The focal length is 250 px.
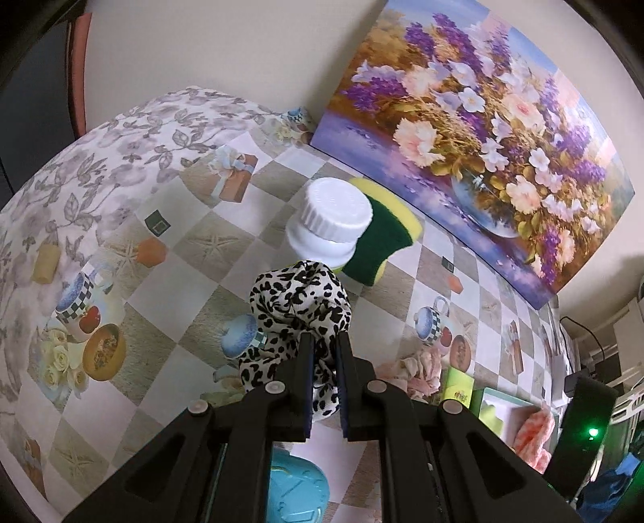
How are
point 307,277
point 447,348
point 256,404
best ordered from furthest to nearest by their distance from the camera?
point 447,348
point 307,277
point 256,404

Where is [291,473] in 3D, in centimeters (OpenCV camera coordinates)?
(-1.4, 9.2, 8.8)

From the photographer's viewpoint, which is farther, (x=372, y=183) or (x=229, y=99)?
(x=229, y=99)

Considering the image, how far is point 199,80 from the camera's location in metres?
0.40

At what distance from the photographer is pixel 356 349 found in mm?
226

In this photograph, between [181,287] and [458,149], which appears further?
[458,149]

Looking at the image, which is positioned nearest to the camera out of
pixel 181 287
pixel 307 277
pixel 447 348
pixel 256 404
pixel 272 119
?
pixel 256 404

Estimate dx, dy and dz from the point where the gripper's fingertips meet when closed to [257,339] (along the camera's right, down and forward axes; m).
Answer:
(-0.054, 0.019, 0.071)

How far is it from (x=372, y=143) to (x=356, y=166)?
0.05 m

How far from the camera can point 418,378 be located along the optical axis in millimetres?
204

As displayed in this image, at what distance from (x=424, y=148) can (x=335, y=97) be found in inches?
6.33

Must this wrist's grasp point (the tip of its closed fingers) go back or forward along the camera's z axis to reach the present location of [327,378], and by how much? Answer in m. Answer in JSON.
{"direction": "back", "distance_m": 0.022}

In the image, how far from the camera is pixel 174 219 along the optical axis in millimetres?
219

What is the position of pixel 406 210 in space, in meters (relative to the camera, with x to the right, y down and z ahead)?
(0.072, -0.056, 0.195)

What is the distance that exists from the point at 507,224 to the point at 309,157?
14.07 inches

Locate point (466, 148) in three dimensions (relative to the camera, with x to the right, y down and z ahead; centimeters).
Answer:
(22.3, -19.7, 29.4)

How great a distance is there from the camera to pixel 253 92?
1.319 feet

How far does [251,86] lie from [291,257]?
452mm

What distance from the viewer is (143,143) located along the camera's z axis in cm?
26.8

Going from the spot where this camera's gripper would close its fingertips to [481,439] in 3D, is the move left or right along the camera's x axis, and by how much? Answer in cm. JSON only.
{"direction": "right", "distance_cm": 4.5}

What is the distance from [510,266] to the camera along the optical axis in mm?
373

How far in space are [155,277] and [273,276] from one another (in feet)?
0.44

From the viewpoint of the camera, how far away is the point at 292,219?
0.601ft

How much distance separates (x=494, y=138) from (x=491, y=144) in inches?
0.44

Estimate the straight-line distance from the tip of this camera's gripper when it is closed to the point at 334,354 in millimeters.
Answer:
23

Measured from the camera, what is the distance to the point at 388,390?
74 mm

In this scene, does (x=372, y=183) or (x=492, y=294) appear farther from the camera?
(x=492, y=294)
